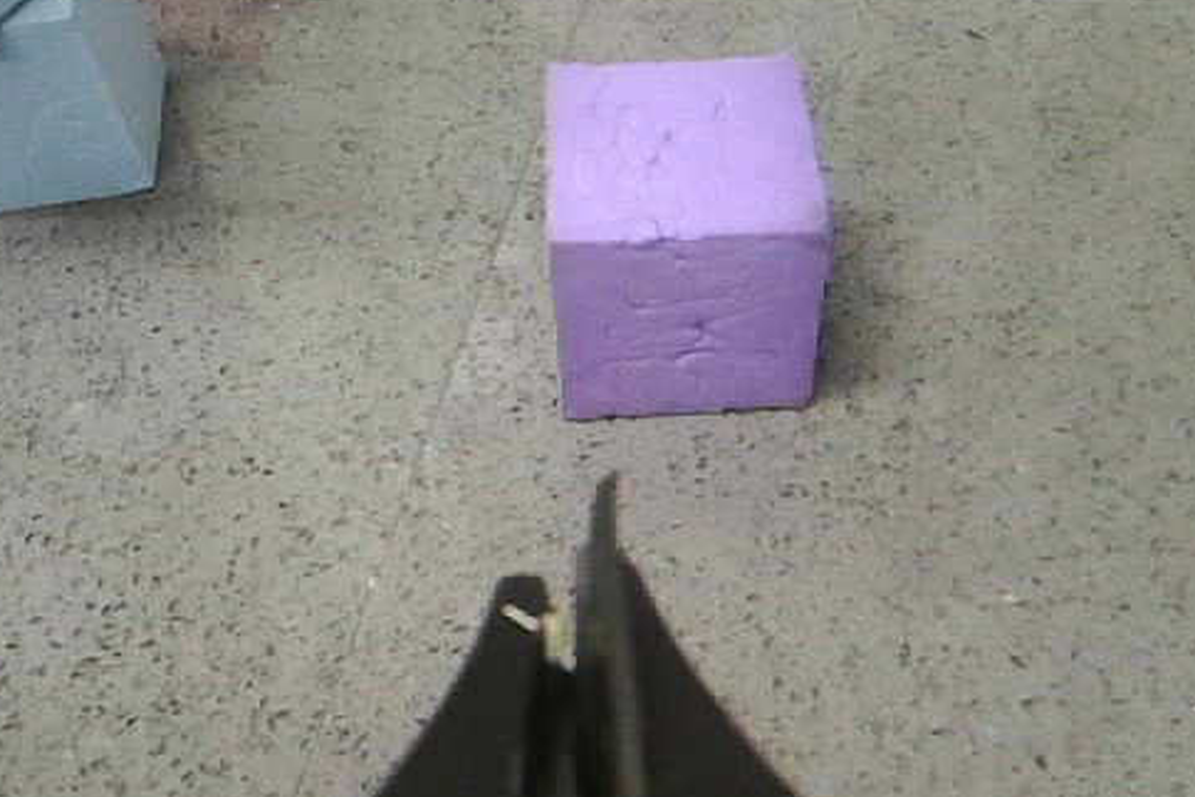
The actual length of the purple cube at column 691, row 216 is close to 81 millimetres.
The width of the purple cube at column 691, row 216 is 57 millimetres.
